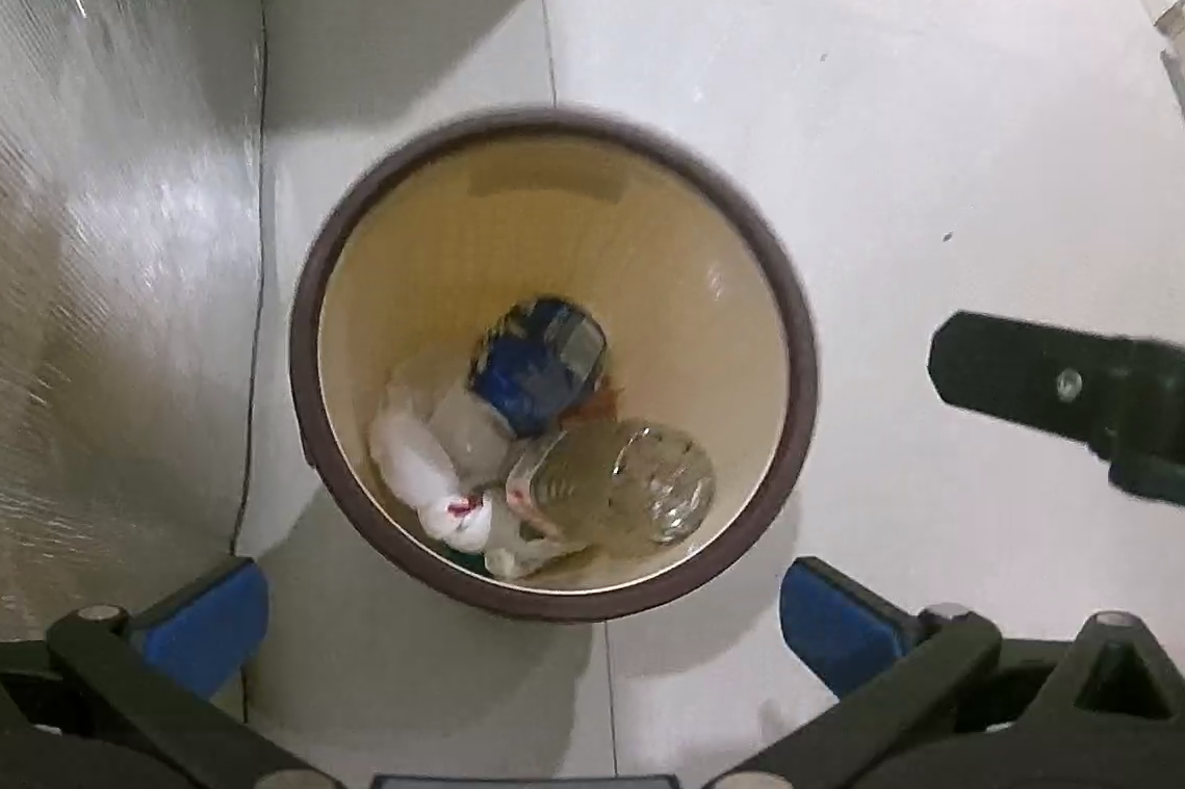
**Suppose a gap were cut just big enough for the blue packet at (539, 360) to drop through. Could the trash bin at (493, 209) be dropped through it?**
no

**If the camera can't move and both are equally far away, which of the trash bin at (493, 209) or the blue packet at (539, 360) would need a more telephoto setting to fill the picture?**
the blue packet

